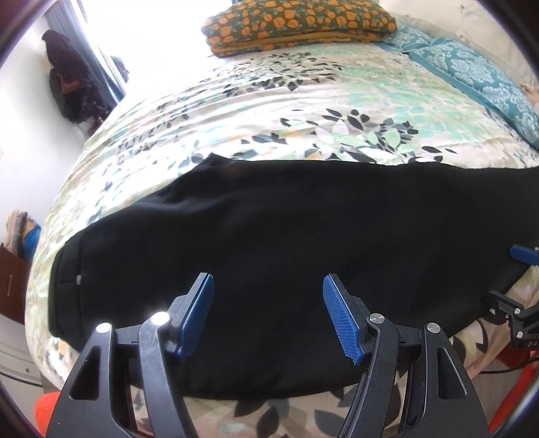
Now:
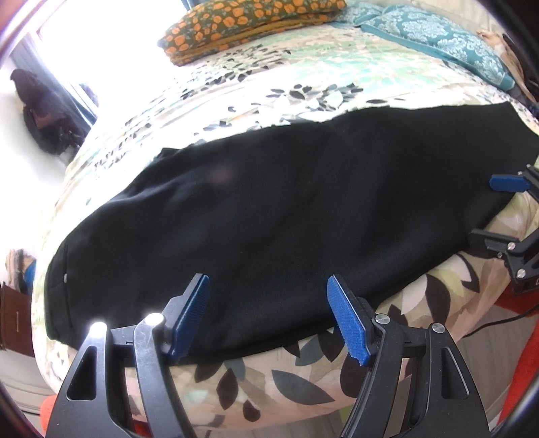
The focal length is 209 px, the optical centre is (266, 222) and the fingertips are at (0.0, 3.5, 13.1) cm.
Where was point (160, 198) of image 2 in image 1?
[209, 216]
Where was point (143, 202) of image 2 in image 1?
[185, 215]
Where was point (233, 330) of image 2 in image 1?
[286, 376]
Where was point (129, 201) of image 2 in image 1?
[167, 211]
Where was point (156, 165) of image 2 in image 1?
[202, 172]
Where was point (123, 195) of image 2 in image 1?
[158, 199]
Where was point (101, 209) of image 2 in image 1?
[129, 211]
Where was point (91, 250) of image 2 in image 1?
[114, 256]
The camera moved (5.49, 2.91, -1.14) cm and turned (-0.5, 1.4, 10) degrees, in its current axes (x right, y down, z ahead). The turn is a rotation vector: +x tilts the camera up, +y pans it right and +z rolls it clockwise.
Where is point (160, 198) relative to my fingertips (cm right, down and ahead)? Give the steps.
Match in image 1: (209, 216)
Lens distortion: too large to triangulate
Depth by eye ~ 20.6 cm
Right of the camera ~ -11.6 cm
Down from the camera ~ -2.6 cm
Offset = (right, down, depth) - fingertips = (-11.6, -2.6, 20.6) - (0.0, 3.5, 13.1) = (-11.6, -6.1, 7.5) cm
Is that point where the fingertips would close? no
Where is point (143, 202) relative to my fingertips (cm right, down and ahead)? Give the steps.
Match in image 1: (185, 215)
Lens distortion: too large to triangulate
Depth by eye ~ 20.5 cm
Right of the camera ~ -14.0 cm
Down from the camera ~ -2.3 cm
Offset = (right, down, depth) - fingertips = (-14.0, -2.3, 20.5) - (0.0, 3.5, 13.1) = (-14.0, -5.8, 7.4) cm
Is that point where the fingertips would close? no
